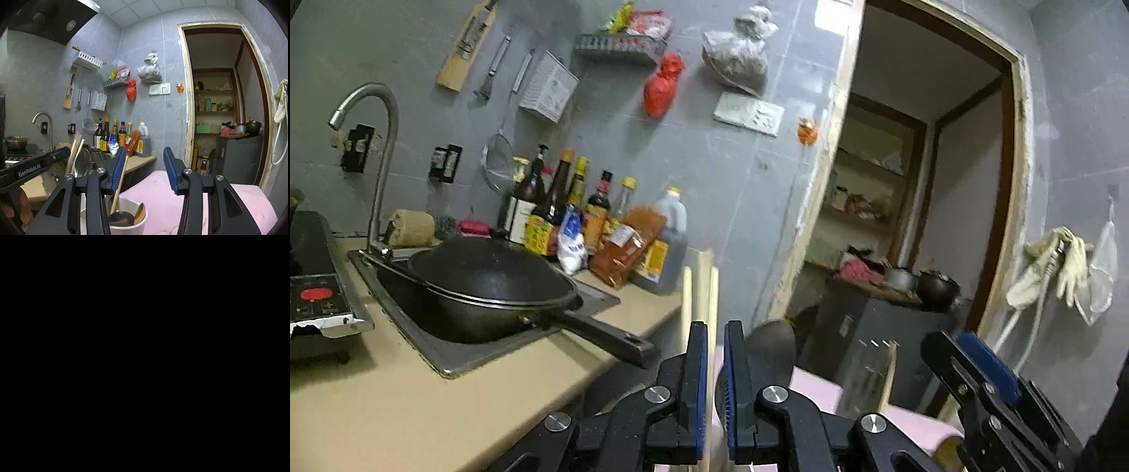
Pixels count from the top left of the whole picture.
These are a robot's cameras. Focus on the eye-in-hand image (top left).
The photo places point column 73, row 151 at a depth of 175 millimeters.
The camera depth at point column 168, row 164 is 94 millimeters.
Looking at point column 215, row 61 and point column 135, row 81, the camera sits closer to point column 135, row 81.
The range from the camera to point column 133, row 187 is 323 millimeters.
